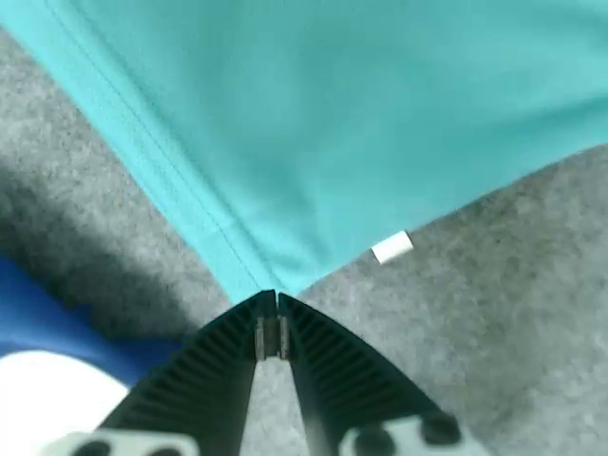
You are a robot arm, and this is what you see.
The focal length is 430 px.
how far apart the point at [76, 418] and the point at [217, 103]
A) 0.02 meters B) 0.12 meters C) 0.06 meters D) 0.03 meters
B)
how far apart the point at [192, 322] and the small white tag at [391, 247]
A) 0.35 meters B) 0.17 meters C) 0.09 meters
C)
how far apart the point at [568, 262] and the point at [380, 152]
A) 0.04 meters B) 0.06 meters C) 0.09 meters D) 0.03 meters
C)
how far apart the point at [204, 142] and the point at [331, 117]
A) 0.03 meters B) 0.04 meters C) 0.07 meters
B)
